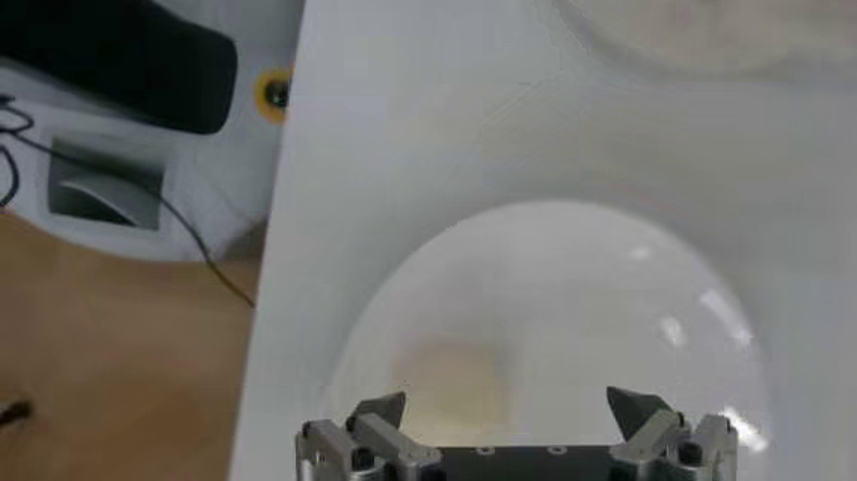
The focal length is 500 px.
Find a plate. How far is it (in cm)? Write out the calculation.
Position in the image: (557, 303)
Endpoints: (368, 307), (754, 356)
Size in the image = sqrt((754 - 368)**2 + (356 - 307)**2) = 389 px
True size ~ 27.3 cm
Distance from the camera = focal length * true size / size in the image = 500 * 27.3 / 389 = 35.1 cm
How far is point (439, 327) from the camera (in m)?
0.34
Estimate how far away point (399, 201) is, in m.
0.35
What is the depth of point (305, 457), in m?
0.17
